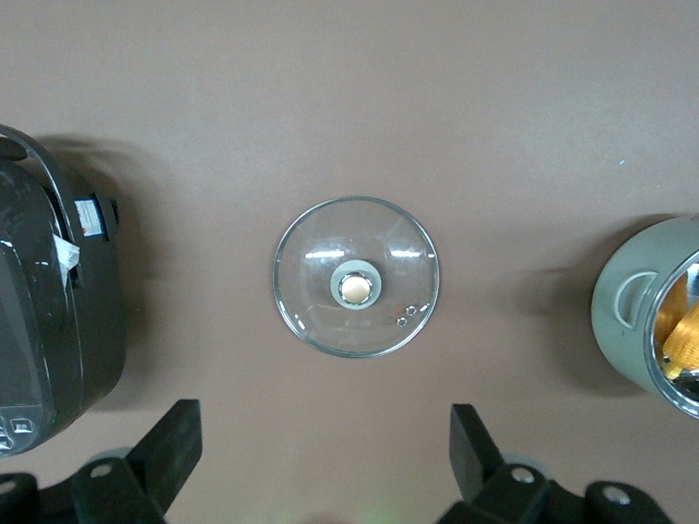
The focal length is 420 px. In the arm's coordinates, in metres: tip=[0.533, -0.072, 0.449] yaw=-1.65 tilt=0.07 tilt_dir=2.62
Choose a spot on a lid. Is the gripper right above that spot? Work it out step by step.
Lid: pixel (355, 262)
Going straight down, the gripper lands at: (354, 267)
Offset right in the picture ~ 0.002 m
Offset up in the picture ~ 0.006 m
Picture right, in the arm's axes = (cos(yaw), sin(yaw)) = (cos(-1.65), sin(-1.65)) = (-0.079, -0.997)
Picture up, in the arm's axes = (-sin(yaw), cos(yaw)) = (0.997, -0.079)
Move = offset right * picture right + offset up * picture up = 0.002 * (-0.079, -0.997) + 0.006 * (0.997, -0.079) = (0.006, -0.002) m
Target = tip + move = (0.533, -0.072) + (0.006, -0.002) = (0.539, -0.074) m
Length of the move = sqrt(0.006**2 + (-0.002)**2) = 0.006 m
Lined up (within 0.02 m)? 0.006 < 0.02, so yes
